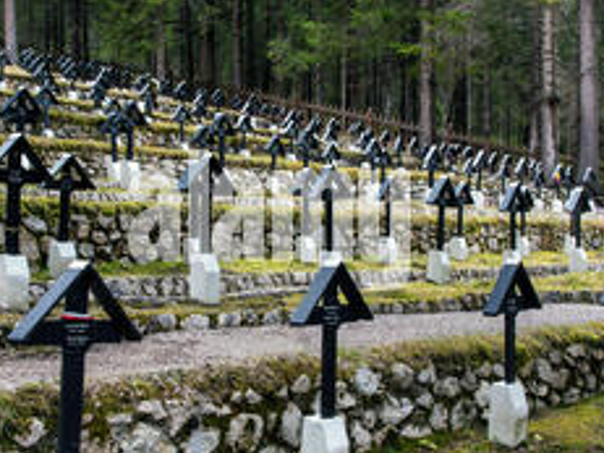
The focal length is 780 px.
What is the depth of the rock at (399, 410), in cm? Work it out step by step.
Edge pixels: (379, 411), (414, 411)
Real size ≈ 24.9 cm
Apparent size = 414 - 379 = 35 px
Depth = focal length * real size / apparent size = 780 * 24.9 / 35 = 554.9 cm
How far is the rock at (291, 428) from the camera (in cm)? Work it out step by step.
Edge pixels: (294, 404), (288, 445)
Real size ≈ 25.9 cm
Apparent size = sqrt((294 - 288)^2 + (445 - 404)^2) = 41 px
Depth = focal length * real size / apparent size = 780 * 25.9 / 41 = 492.7 cm
